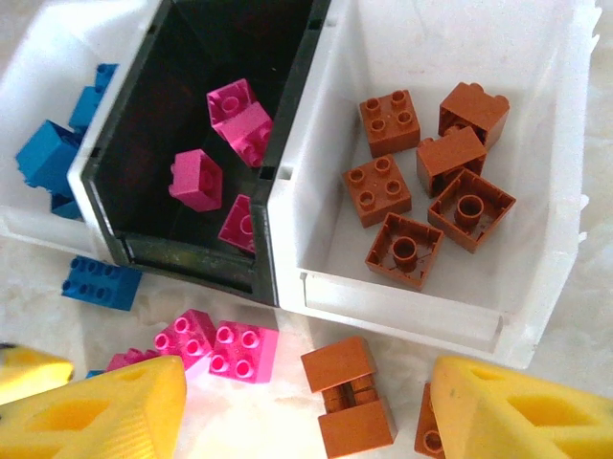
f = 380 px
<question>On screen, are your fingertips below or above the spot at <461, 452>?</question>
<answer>Above.</answer>
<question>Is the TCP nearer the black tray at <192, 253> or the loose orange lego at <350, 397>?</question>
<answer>The loose orange lego.</answer>
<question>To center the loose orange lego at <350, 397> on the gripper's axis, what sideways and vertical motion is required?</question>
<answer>Right 0.8 inches, down 3.3 inches.</answer>
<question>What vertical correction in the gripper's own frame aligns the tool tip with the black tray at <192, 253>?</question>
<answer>Down 1.3 inches.</answer>
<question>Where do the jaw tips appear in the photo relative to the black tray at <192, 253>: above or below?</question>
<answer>Below.</answer>
